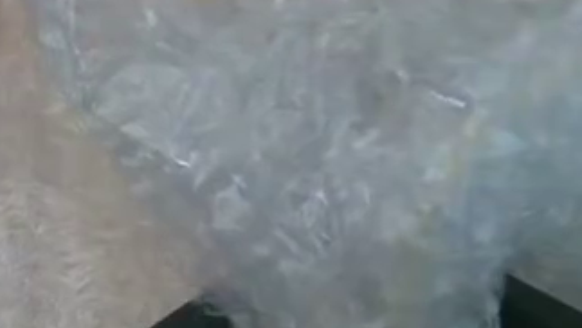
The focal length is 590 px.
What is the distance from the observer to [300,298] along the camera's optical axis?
0.306ft

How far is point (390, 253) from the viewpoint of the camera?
9.3cm

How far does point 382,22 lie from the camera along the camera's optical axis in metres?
0.10

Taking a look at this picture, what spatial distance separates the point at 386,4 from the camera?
0.10 meters

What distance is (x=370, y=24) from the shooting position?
104mm

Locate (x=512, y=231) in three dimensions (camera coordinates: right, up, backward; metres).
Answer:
(0.036, -0.011, -0.094)

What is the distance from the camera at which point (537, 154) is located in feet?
0.31

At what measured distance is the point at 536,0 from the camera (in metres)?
0.10

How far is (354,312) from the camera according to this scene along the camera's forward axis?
0.09 meters

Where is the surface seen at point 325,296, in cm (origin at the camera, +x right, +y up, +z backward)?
(0.6, -2.1, -9.3)

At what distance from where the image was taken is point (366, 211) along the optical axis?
0.309 feet
